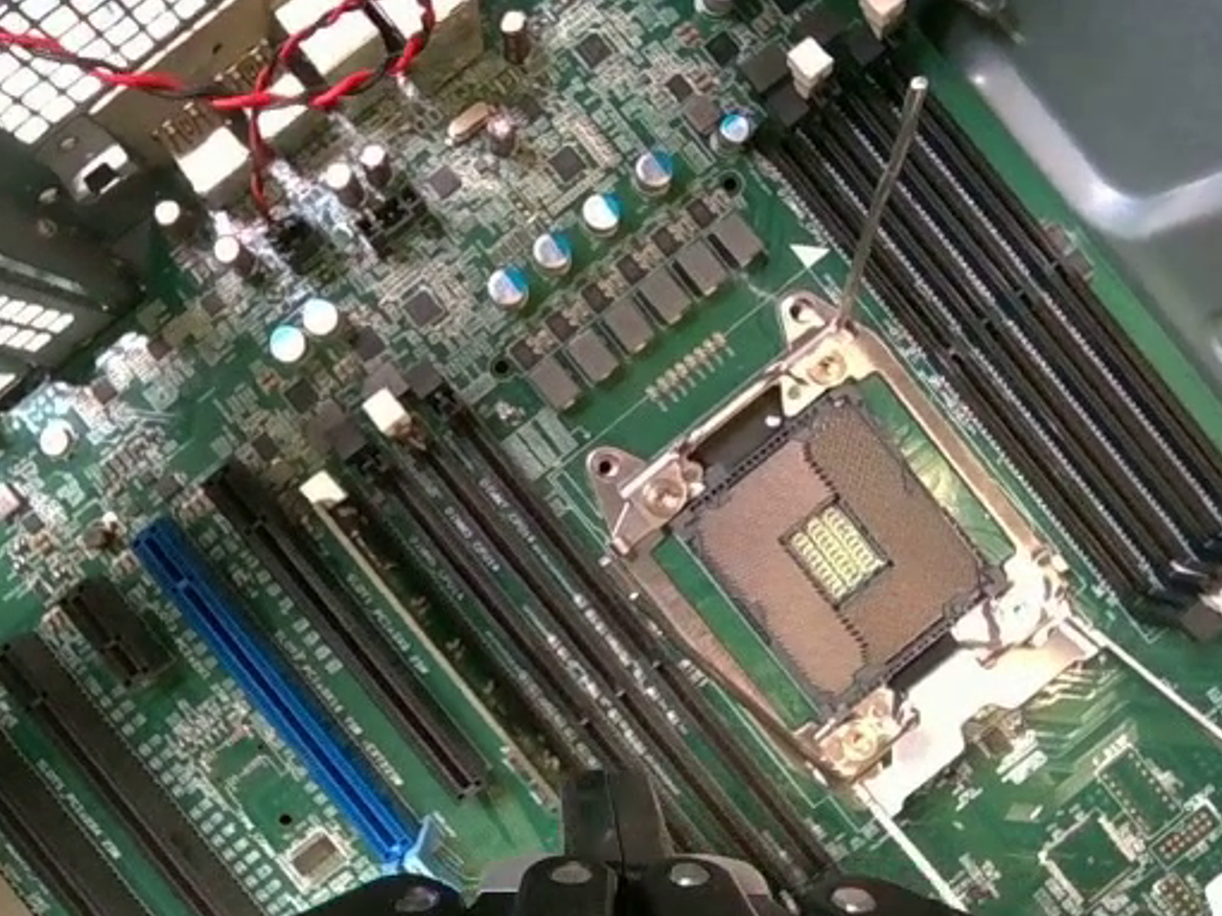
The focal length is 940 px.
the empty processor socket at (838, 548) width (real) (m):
0.049
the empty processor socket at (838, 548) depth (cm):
21.3
